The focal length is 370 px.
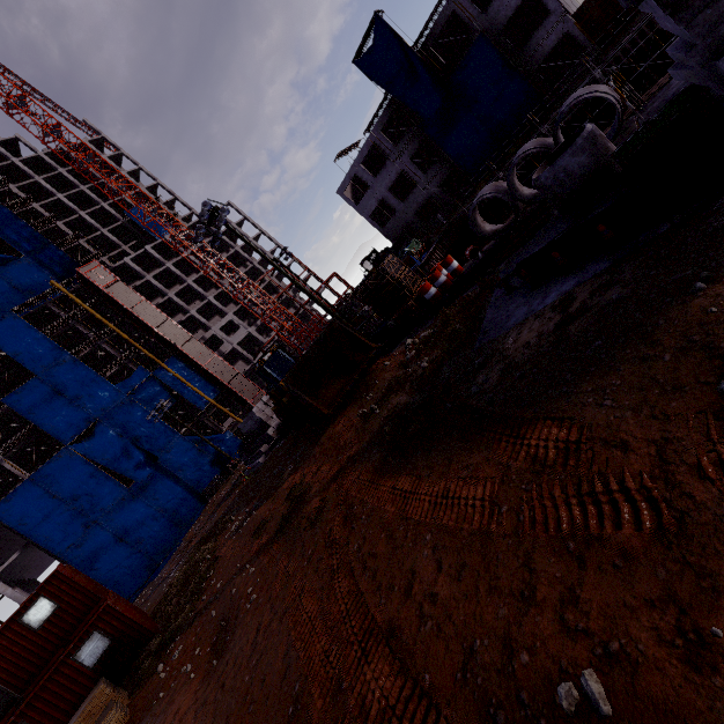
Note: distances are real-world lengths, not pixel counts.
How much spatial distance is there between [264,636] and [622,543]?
279 inches

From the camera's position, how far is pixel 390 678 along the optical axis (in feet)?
13.1

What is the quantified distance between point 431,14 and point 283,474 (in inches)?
1403

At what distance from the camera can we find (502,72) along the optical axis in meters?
29.2

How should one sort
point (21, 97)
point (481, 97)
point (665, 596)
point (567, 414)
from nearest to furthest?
point (665, 596) → point (567, 414) → point (481, 97) → point (21, 97)

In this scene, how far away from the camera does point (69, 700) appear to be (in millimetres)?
13544

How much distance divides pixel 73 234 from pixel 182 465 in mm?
39278

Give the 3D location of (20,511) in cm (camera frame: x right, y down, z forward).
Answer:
(-3355, 1473, 3649)

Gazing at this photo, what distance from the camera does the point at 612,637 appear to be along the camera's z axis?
2585 mm

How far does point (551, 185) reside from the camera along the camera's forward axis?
29.7 feet

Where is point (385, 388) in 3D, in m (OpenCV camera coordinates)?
(0.76, 0.84, 11.83)

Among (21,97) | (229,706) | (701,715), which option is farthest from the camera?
(21,97)

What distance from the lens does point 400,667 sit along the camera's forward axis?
158 inches

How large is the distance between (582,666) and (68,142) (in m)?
65.6

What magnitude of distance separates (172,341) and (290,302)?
88.0 feet

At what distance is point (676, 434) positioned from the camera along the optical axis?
324 centimetres

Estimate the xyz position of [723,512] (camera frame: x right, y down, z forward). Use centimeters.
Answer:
(251, 105, 257)

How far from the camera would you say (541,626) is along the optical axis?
10.0 feet

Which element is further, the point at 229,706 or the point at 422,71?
the point at 422,71

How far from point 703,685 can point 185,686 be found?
1095cm

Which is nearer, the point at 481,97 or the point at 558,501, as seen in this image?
the point at 558,501

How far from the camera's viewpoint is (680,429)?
3233mm

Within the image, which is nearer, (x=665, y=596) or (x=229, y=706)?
(x=665, y=596)
